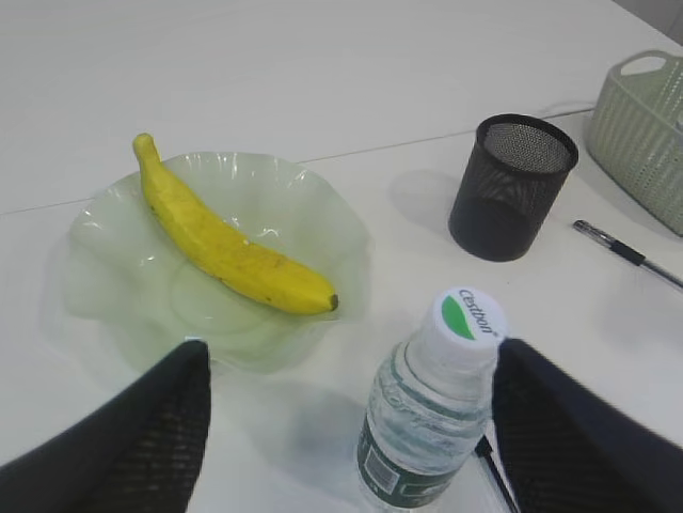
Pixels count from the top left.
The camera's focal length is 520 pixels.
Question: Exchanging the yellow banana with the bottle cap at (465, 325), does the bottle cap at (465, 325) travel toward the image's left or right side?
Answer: left

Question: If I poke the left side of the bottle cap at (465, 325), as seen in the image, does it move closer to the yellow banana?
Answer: no

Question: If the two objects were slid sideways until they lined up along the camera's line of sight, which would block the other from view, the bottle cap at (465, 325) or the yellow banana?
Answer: the bottle cap

